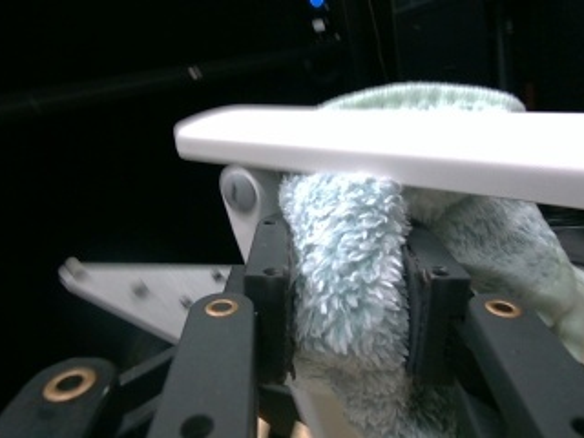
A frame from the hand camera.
How far is the spot at x=250, y=39 from where the picture was taken? Give it in inches. Answer in JSON. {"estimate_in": 52.0}
How far is the spot at x=539, y=66 from where the picture was taken? Give it in inches. Answer in JSON. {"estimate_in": 70.4}
How far is the spot at x=132, y=185 from where the picture was taken? Give it in inches. Answer in JSON. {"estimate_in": 44.1}
How far is the spot at x=130, y=92 from where the picture was taken? Give it in inches. Answer in JSON. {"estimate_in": 42.5}
How far is the spot at x=271, y=331 from where the picture was taken? Give it in inches. Answer in JSON. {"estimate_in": 3.1}
How far is the spot at x=145, y=249 from where the picture was taken? Give it in inches. Answer in JSON. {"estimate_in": 45.7}
The spot at x=219, y=79 is less than 65 inches from camera, true? Answer in JSON. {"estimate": true}
